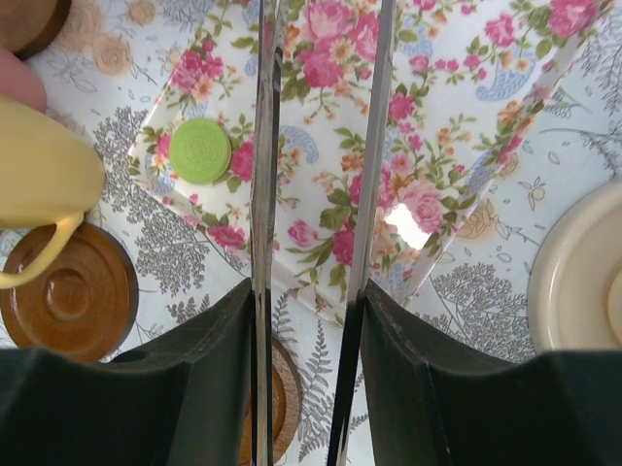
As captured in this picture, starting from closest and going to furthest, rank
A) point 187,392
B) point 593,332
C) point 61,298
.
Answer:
point 187,392, point 593,332, point 61,298

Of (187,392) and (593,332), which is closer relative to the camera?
(187,392)

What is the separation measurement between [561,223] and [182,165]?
24.4 centimetres

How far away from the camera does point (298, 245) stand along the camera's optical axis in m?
0.255

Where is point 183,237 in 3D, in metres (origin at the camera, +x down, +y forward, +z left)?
(0.000, 0.272, 0.091)

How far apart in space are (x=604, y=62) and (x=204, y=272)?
286 millimetres

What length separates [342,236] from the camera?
25.0 centimetres

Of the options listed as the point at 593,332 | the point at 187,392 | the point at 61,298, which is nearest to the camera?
the point at 187,392

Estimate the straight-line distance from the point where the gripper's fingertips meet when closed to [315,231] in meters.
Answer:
0.107

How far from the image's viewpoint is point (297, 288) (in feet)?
0.805

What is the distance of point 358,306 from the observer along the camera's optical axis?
127 millimetres

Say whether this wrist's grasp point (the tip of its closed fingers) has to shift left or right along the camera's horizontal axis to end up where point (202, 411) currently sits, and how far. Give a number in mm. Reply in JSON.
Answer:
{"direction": "left", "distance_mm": 19}

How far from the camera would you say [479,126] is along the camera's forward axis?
23.6cm

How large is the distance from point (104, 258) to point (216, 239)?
9.0 cm

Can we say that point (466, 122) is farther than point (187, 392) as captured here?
Yes

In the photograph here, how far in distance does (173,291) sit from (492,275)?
215 mm

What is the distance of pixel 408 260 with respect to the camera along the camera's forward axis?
9.58 inches

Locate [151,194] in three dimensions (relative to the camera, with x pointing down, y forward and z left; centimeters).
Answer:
(-2.9, 25.7, 10.8)

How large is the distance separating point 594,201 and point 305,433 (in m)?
0.230

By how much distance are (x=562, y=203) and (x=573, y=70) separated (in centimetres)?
8.1

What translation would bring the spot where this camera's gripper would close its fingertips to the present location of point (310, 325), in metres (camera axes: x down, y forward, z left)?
(0.040, 0.107, -0.001)

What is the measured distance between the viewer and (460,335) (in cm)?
24.0

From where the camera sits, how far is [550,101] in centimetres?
23.2

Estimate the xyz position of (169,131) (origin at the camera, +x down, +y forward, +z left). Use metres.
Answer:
(-0.076, 0.271, 0.101)

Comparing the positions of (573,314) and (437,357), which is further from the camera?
(573,314)

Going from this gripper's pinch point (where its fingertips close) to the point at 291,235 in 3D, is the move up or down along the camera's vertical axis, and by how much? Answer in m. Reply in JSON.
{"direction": "up", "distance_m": 0.020}

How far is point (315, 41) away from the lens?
0.830 ft
